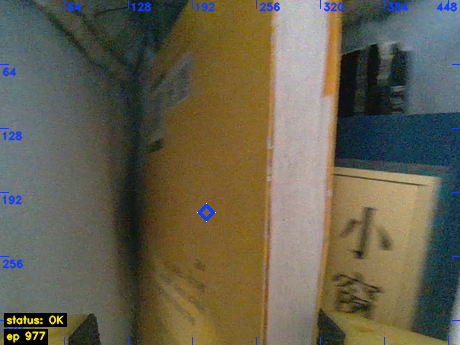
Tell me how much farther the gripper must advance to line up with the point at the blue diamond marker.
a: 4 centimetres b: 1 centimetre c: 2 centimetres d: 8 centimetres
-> c
